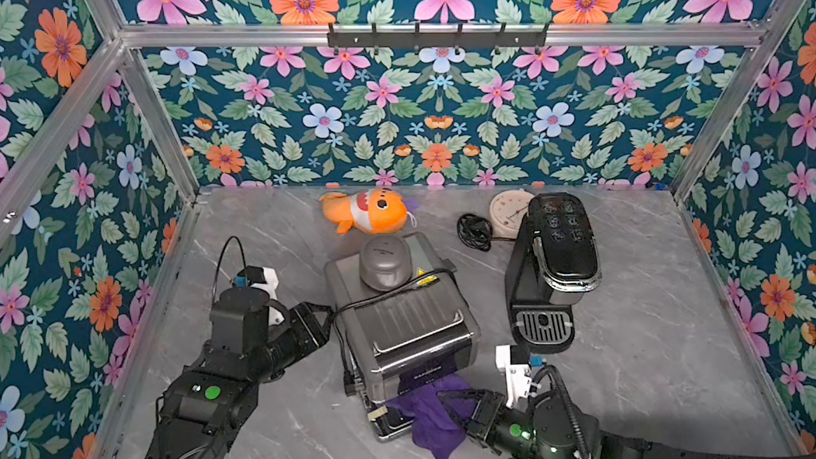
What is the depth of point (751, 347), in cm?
102.2
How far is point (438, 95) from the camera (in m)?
1.08
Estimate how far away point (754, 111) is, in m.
1.01
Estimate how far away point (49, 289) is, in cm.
80.8
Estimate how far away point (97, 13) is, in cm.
90.2
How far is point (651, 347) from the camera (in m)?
0.97
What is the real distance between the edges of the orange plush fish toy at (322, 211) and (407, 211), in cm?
20.0
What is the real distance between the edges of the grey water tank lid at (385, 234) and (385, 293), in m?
0.08
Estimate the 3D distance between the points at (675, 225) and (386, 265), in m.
0.79
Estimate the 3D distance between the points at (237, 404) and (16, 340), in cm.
43.7
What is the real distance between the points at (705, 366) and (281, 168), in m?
0.98
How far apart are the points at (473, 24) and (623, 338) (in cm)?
65.6
